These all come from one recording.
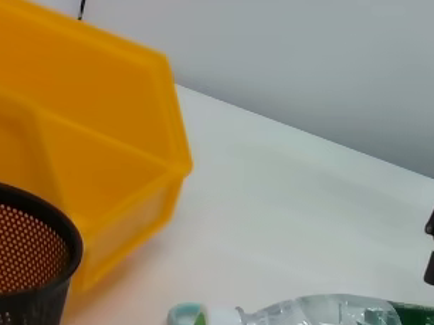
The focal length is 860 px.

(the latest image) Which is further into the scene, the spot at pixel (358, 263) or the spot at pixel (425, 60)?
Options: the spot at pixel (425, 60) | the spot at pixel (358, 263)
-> the spot at pixel (425, 60)
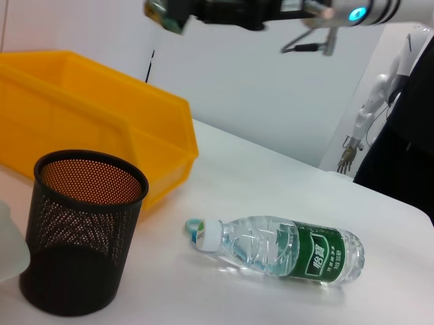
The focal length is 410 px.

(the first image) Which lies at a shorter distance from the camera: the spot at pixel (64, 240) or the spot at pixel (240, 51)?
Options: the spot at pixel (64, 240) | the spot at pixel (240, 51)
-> the spot at pixel (64, 240)
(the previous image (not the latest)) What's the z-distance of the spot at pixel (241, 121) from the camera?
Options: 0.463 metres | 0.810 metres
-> 0.810 metres
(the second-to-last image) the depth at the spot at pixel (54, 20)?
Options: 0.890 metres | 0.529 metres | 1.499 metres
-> 0.529 metres
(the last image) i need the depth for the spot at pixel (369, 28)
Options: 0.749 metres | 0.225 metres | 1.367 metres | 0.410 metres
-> 0.749 metres
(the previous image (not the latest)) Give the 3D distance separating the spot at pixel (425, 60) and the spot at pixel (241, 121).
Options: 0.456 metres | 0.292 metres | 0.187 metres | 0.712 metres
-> 0.187 metres
